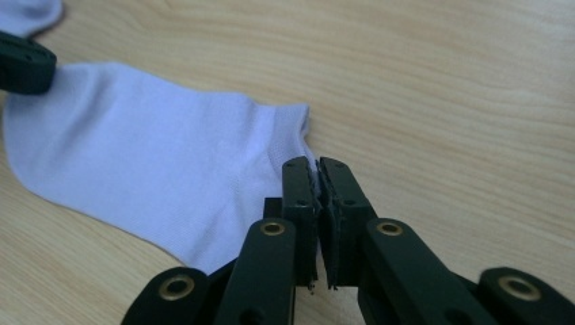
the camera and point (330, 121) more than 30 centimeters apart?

no

